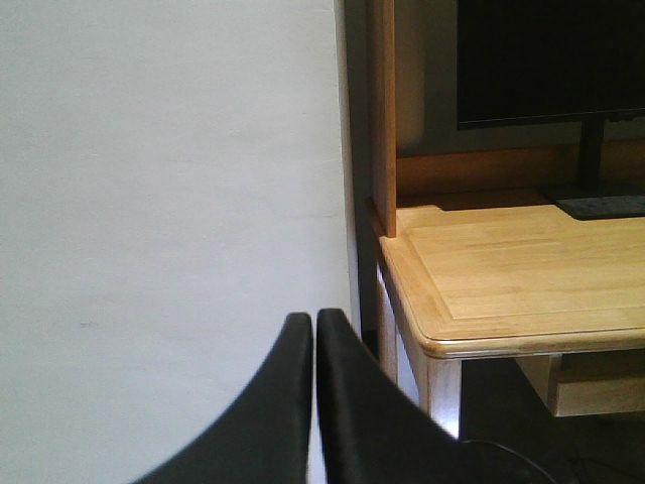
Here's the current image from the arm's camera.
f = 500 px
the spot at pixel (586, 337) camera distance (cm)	51.6
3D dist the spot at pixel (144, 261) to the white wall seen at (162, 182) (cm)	14.2
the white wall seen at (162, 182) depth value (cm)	77.8
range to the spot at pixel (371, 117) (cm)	87.7
